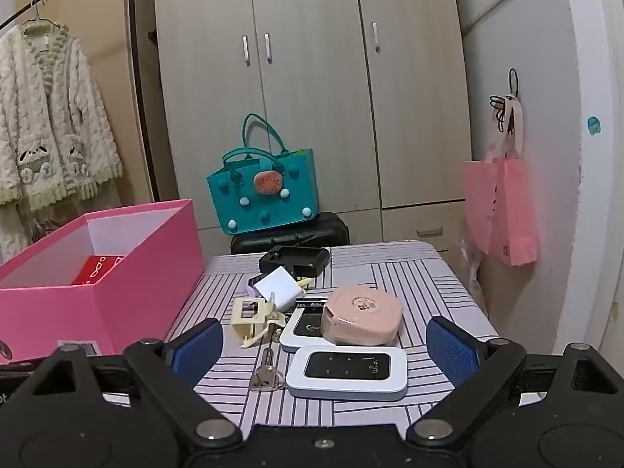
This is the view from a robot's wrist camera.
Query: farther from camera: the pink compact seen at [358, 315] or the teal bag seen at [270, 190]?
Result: The teal bag.
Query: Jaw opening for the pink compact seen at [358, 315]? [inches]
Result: Approx. 2.9 inches.
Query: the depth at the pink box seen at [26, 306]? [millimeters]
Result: Approx. 253 millimeters.
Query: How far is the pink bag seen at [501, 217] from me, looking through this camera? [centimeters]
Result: Approx. 87.9 centimeters.
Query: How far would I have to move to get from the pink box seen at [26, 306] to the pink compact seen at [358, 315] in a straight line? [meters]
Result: Approx. 0.315 meters.
